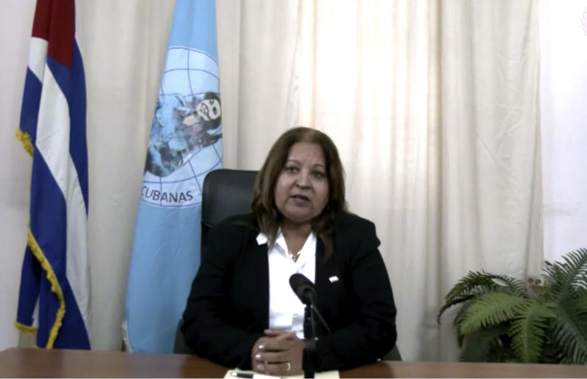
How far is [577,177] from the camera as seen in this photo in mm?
3205

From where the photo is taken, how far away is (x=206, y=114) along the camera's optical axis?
9.12 feet

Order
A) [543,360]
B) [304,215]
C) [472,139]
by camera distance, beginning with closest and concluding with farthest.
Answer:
[304,215] < [543,360] < [472,139]

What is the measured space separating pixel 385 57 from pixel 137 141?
4.51 feet

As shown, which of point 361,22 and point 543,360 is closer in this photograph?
point 543,360

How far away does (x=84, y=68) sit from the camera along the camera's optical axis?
119 inches

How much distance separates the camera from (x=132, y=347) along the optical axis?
271 centimetres

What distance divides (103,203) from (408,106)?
167cm

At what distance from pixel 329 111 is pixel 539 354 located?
1.53 meters

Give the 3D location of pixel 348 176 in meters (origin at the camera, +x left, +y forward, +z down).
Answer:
(-0.29, 3.11, -0.07)

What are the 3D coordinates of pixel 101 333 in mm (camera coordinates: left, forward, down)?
(982, 3025, 734)

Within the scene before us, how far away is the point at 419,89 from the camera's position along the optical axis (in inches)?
123

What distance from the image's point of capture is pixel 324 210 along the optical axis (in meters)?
2.15

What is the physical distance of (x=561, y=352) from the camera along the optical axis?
2.53 metres

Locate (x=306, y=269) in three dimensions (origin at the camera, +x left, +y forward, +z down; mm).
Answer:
(-44, 2000, 268)

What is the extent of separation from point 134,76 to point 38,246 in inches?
39.2

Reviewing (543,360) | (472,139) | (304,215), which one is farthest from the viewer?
(472,139)

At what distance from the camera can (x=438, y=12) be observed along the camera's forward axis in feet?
10.3

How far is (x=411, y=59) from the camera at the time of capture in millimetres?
3109

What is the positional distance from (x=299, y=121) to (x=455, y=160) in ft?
2.74

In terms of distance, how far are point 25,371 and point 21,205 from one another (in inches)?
73.9

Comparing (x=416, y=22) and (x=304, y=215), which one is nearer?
(x=304, y=215)
